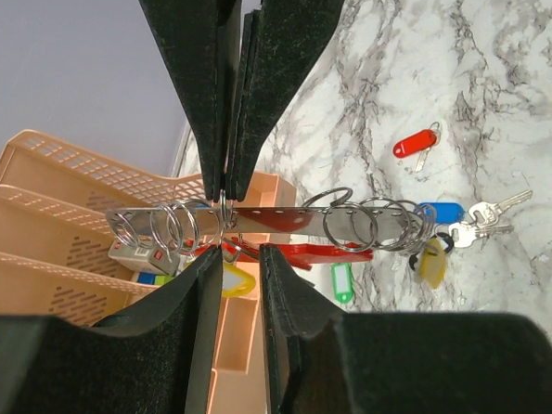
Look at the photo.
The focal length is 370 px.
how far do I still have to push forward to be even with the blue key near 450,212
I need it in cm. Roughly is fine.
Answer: 14 cm.
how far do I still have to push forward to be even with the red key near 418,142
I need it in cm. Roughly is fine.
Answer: 23 cm.
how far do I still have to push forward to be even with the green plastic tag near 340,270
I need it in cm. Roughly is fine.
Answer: 13 cm.
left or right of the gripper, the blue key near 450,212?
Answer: Right, as far as I can tell.
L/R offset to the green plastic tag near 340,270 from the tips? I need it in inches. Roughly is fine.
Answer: That's 4 in to the right.
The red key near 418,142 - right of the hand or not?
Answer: yep
